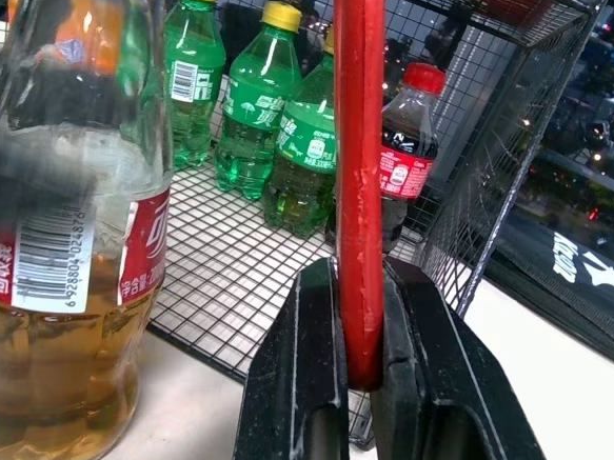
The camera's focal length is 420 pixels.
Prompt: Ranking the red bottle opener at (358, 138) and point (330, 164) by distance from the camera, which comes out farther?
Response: point (330, 164)

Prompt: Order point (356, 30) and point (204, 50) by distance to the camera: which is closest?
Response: point (356, 30)

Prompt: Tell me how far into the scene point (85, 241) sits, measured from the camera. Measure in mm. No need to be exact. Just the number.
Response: 115

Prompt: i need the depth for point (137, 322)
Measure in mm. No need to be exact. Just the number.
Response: 141

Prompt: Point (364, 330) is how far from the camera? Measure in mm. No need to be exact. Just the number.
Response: 70

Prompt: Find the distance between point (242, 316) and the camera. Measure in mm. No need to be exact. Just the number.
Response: 244

